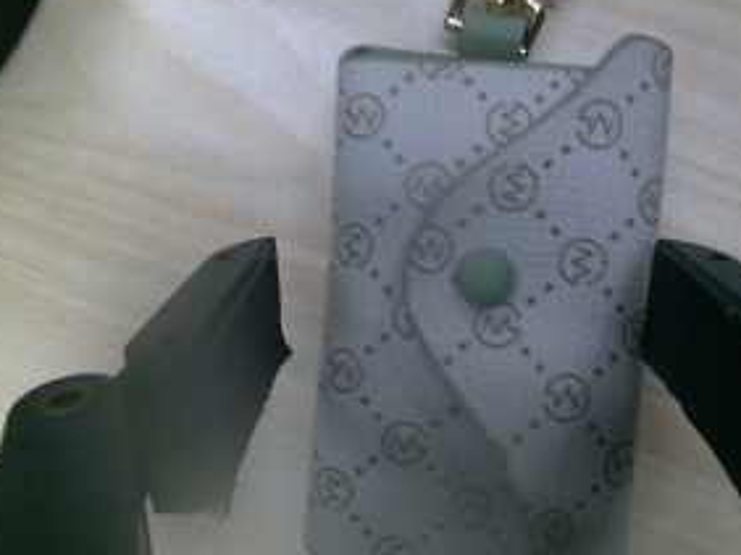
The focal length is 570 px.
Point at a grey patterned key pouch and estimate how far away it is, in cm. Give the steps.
Pixel: (495, 206)
Endpoints: (329, 284), (641, 307)
Size in the image = √((641 − 329)² + (307 − 284)²) = 313 px
Actual size ≈ 5.8 cm
Distance = focal length × actual size ÷ size in the image = 570 × 5.8 ÷ 313 = 10.6 cm
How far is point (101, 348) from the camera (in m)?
0.135
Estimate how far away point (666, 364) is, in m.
0.099
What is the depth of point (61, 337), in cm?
13.6
